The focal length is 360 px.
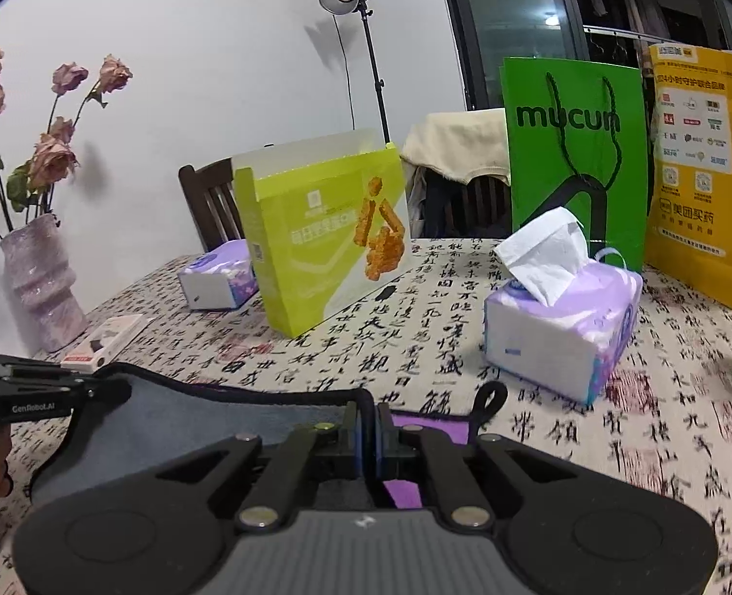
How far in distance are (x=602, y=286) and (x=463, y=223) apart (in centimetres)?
109.1

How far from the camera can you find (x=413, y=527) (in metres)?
0.050

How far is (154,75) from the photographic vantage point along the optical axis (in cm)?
72.2

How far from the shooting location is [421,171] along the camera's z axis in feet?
3.956

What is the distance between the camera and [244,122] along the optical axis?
3.515 ft

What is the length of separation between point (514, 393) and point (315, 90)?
158.5 cm

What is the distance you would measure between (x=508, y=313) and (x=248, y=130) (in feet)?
3.773

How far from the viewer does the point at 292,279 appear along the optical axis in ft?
1.179

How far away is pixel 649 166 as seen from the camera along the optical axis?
0.327m

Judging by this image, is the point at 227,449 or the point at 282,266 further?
the point at 282,266

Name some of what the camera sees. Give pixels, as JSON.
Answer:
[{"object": "flower vase", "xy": [41, 286]}, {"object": "yellow bag", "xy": [695, 170]}]

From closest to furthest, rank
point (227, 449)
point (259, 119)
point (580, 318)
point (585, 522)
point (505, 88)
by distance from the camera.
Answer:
point (585, 522), point (227, 449), point (580, 318), point (505, 88), point (259, 119)

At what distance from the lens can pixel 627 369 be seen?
0.784 feet

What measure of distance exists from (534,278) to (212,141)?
103.9 cm

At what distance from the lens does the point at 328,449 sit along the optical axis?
9.0cm

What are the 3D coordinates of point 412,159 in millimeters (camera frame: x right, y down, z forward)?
(158, -478, 1174)

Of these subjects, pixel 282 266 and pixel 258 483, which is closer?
pixel 258 483

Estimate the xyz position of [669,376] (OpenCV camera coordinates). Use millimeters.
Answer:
(254, 60, 215)
